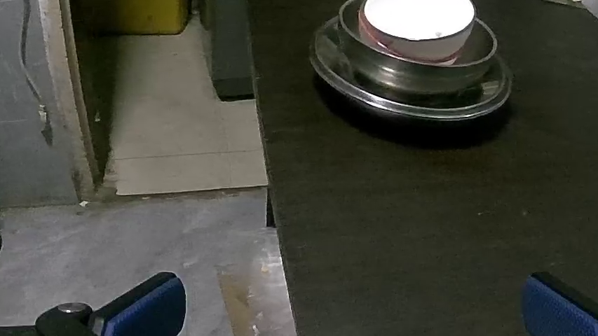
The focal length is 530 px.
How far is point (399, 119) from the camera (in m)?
0.372
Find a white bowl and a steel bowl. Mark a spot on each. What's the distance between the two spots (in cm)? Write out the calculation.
White bowl: pixel (423, 21), depth ≈ 38.9 cm
Steel bowl: pixel (400, 75), depth ≈ 37.6 cm
Offset across the image ≈ 4.8 cm
Depth offset = 38.9 - 37.6 = 1.3 cm
Straight-line distance = √(offset across the image² + depth offset²) = √(4.8² + 1.3²) = 5.0 cm
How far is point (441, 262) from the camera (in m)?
0.303
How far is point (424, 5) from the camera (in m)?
0.404
